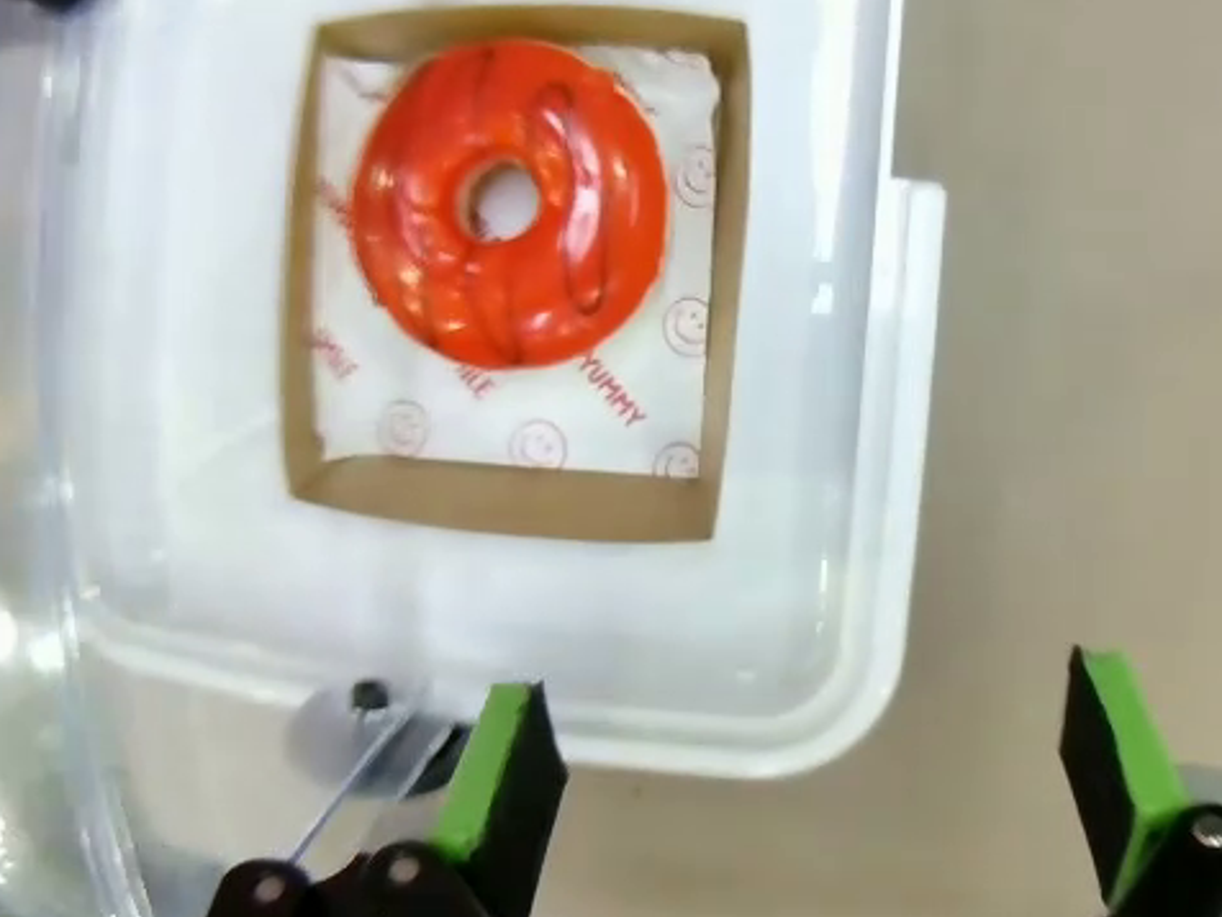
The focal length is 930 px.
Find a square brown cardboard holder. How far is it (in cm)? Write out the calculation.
Location: (419, 491)
Opposite edges: (492, 530), (533, 7)
Apparent span = √((533 − 492)² + (530 − 7)²) = 525 px
True span ≈ 14.8 cm
Distance = focal length × true span / apparent span = 930 × 14.8 / 525 = 26.2 cm
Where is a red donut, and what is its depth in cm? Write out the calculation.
Location: (535, 299)
Opposite edges: (508, 39), (508, 366)
Apparent span = 366 − 39 = 327 px
True span ≈ 9.0 cm
Distance = focal length × true span / apparent span = 930 × 9.0 / 327 = 25.6 cm
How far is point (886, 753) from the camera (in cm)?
29.7
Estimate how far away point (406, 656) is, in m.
0.294
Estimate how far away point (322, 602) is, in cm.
29.8
